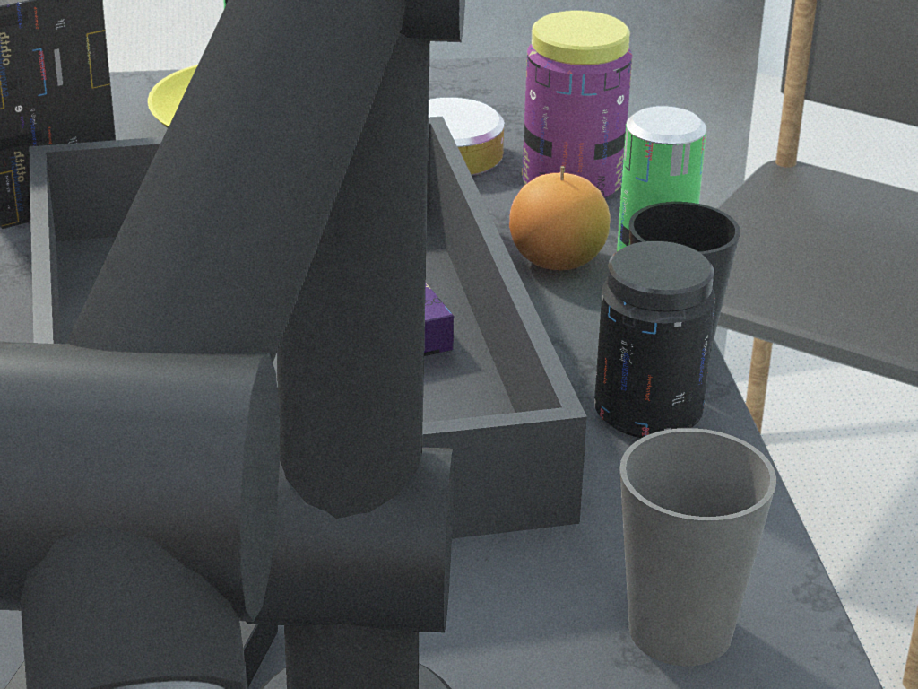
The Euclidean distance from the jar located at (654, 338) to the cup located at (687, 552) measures 20.9 centimetres.
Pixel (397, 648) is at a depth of 79.6 centimetres.
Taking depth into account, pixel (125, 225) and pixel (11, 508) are 11.5 centimetres apart.
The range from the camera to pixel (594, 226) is 125.1 centimetres.
